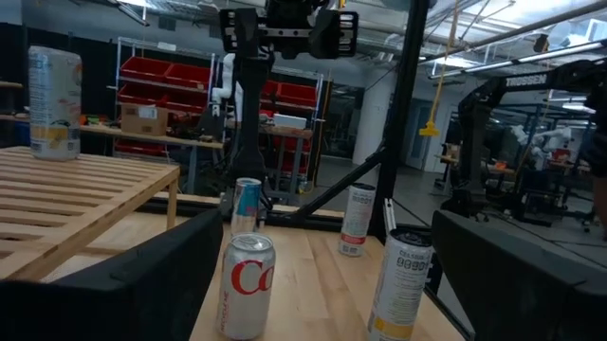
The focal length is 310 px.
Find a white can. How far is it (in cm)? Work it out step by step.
Position in the image: (55, 65)
Opposite edges: (55, 49), (55, 159)
Size in pixels = 159 − 49 = 110 px
Real size ≈ 15.0 cm
Distance = focal length × real size ÷ size in pixels = 310 × 15.0 ÷ 110 = 42.3 cm
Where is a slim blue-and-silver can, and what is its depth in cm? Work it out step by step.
Position in the image: (248, 189)
Opposite edges: (233, 205), (258, 208)
Size in pixels = √((258 − 233)² + (208 − 205)²) = 25 px
Real size ≈ 5.1 cm
Distance = focal length × real size ÷ size in pixels = 310 × 5.1 ÷ 25 = 63.2 cm
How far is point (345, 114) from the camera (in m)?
5.21
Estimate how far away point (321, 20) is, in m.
0.37
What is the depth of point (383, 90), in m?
5.16
